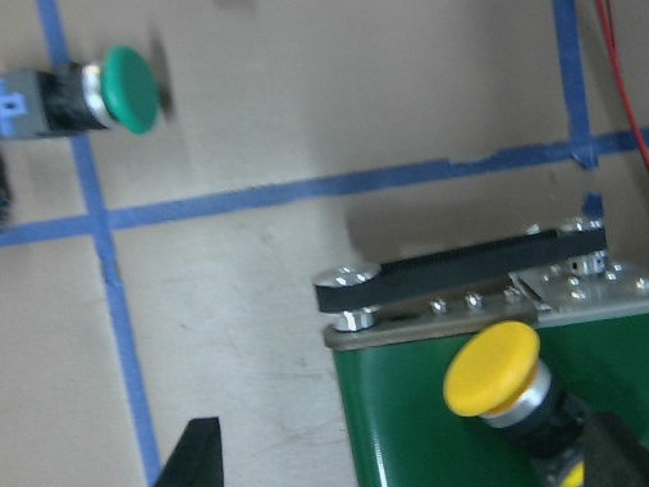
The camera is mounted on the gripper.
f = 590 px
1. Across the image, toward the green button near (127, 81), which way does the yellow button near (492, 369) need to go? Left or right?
left
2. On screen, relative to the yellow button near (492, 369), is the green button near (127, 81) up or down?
up
